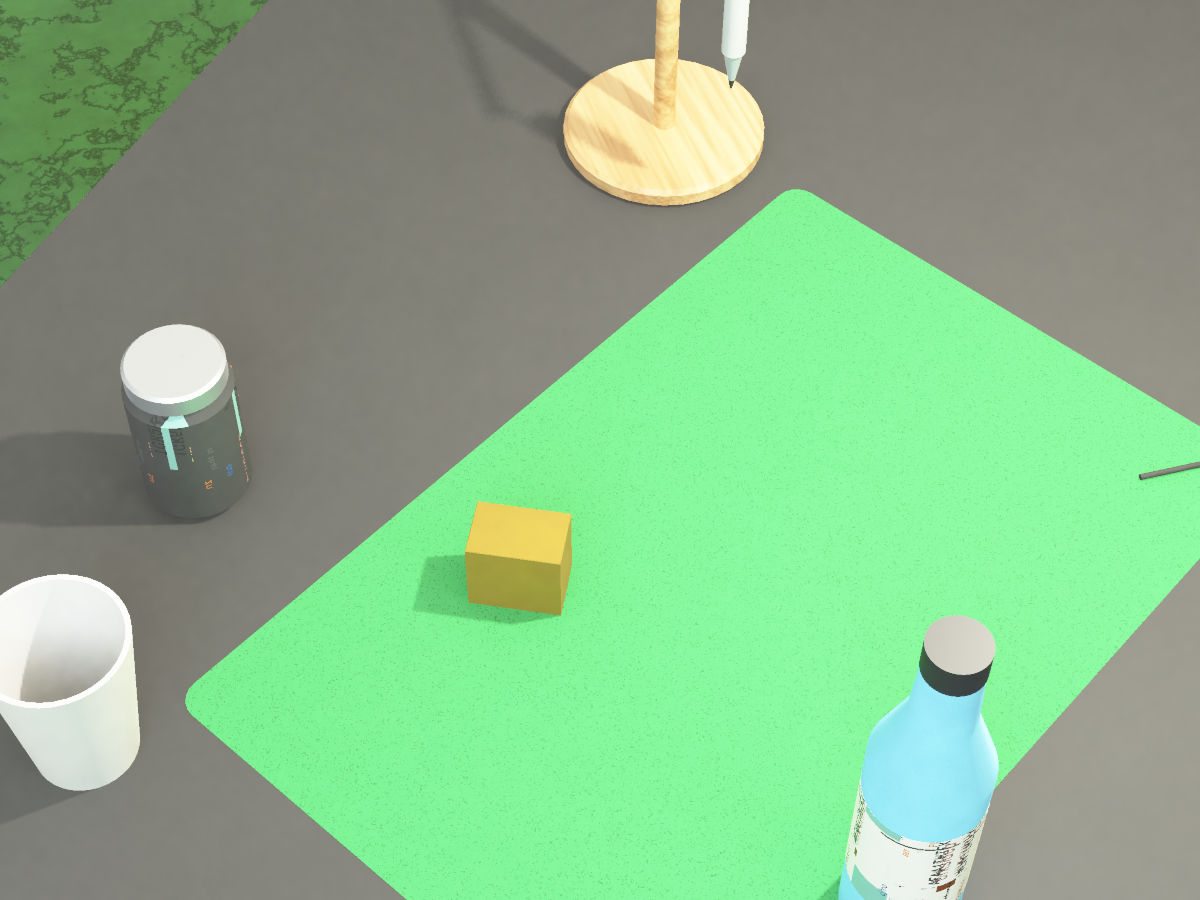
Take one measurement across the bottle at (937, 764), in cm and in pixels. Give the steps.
Actual size ≈ 5.8 cm
Opposite edges: (866, 751), (996, 776)
Apparent size = √((996 − 866)² + (776 − 751)²) = 132 px
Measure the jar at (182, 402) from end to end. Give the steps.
Actual size ≈ 11.4 cm
Opposite edges: (163, 326), (210, 515)
Apparent size = √((210 − 163)² + (515 − 326)²) = 195 px
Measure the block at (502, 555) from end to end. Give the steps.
Actual size ≈ 5.8 cm
Opposite edges: (465, 550), (571, 565)
Apparent size = √((571 − 465)² + (565 − 550)²) = 107 px
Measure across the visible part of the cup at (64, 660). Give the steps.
Actual size ≈ 11.4 cm
Opposite edges: (58, 575), (75, 789)
Apparent size = √((75 − 58)² + (789 − 575)²) = 215 px
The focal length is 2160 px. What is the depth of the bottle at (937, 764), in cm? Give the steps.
Distance = focal length × actual size ÷ apparent size = 2160 × 5.8 ÷ 132 = 94.9 cm
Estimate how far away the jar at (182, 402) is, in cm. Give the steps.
Distance = focal length × actual size ÷ apparent size = 2160 × 11.4 ÷ 195 = 126.3 cm
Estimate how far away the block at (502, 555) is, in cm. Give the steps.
Distance = focal length × actual size ÷ apparent size = 2160 × 5.8 ÷ 107 = 117.1 cm
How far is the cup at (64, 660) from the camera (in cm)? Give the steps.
Distance = focal length × actual size ÷ apparent size = 2160 × 11.4 ÷ 215 = 114.5 cm
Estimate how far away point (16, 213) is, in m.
2.53
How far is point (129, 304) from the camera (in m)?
1.34
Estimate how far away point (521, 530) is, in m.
1.17
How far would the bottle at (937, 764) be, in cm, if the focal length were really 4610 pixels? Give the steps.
Distance = focal length × actual size ÷ apparent size = 4610 × 5.8 ÷ 132 = 202.6 cm
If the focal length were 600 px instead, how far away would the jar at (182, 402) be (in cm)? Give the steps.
Distance = focal length × actual size ÷ apparent size = 600 × 11.4 ÷ 195 = 35.1 cm
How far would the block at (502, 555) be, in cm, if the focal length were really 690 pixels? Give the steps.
Distance = focal length × actual size ÷ apparent size = 690 × 5.8 ÷ 107 = 37.4 cm
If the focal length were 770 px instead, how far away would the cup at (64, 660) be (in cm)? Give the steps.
Distance = focal length × actual size ÷ apparent size = 770 × 11.4 ÷ 215 = 40.8 cm
